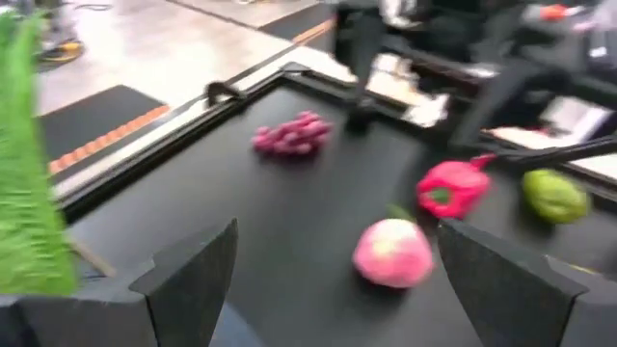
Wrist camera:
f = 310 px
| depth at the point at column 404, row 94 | 66.9 cm |
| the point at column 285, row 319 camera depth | 32.0 cm |
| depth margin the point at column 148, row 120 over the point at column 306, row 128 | 136.2 cm |
